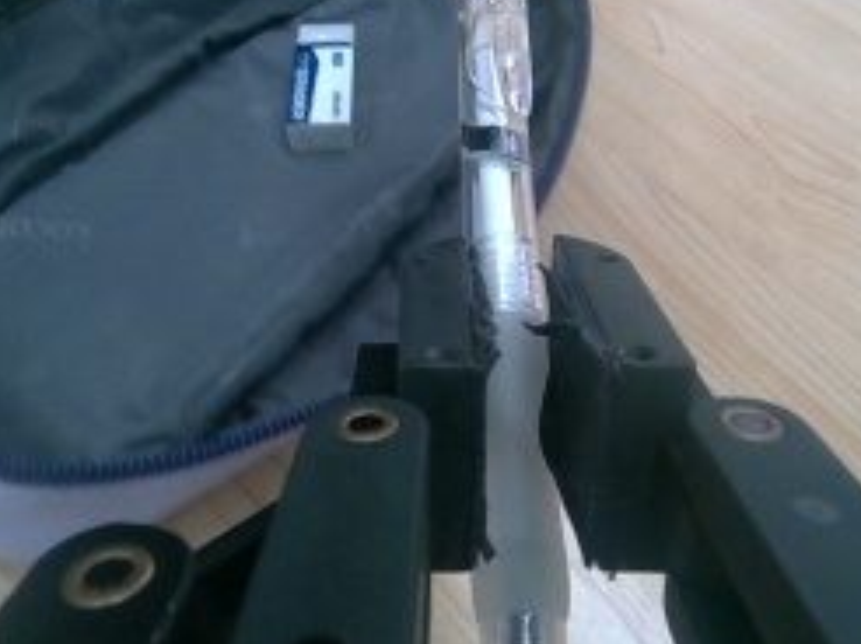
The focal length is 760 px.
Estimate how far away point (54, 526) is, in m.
0.142
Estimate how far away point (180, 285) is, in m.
0.191
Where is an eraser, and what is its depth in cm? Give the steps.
Position in the image: (316, 127)
Opposite edges: (292, 87), (351, 87)
Span in pixels = 351 − 292 = 59 px
True span ≈ 1.7 cm
Distance from the camera = focal length × true span ÷ span in pixels = 760 × 1.7 ÷ 59 = 21.9 cm
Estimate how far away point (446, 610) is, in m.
0.160
